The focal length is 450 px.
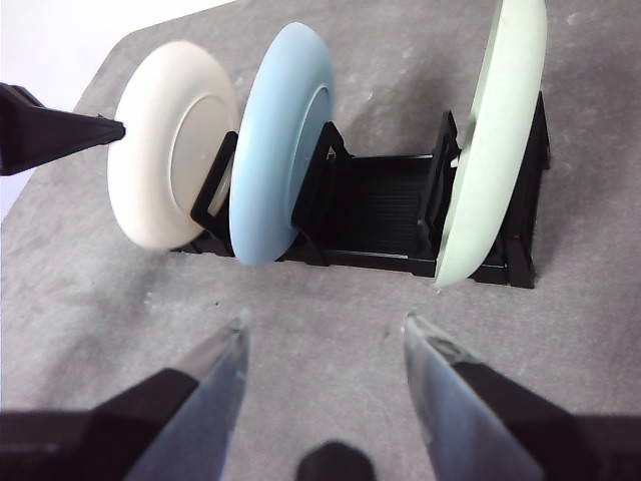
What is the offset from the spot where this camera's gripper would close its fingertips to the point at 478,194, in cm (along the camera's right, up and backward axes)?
(7.4, 4.8, -9.1)

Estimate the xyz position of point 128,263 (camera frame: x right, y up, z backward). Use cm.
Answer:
(-25.4, -3.0, -57.5)

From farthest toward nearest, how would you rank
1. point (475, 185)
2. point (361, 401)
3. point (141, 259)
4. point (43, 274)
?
point (43, 274) > point (141, 259) > point (361, 401) > point (475, 185)

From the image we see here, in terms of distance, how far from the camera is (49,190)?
0.772 metres

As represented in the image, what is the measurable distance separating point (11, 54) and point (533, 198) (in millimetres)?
953

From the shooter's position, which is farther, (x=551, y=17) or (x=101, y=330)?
(x=101, y=330)

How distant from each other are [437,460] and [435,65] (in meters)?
0.466

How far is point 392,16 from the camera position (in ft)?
1.864

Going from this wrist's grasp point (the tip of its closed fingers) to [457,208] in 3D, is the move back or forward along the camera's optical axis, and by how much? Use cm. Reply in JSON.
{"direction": "forward", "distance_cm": 9.5}

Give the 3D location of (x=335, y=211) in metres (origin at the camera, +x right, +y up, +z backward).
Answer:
(0.006, 0.026, -0.436)

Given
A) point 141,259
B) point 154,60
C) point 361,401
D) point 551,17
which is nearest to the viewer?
point 361,401

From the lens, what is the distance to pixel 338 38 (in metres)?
0.599

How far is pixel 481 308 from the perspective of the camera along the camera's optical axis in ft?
1.134

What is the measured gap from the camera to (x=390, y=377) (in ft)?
1.155

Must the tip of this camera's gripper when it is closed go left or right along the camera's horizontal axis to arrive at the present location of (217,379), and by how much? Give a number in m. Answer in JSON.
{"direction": "left", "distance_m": 0.024}

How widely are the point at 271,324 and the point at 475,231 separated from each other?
24.5cm

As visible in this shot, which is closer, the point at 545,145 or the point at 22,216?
the point at 545,145

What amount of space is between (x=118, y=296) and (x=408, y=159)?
1.257 ft

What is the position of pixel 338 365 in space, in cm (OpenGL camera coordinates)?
(0.8, -10.5, -37.7)

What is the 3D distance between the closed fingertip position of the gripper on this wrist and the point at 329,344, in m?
0.264

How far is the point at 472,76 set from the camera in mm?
461

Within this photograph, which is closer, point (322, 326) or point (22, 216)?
point (322, 326)

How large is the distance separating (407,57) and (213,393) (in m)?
0.499

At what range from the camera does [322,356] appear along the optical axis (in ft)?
1.270

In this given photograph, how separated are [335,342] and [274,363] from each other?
0.198 feet

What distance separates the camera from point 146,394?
0.278 ft

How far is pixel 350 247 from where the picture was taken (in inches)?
16.45
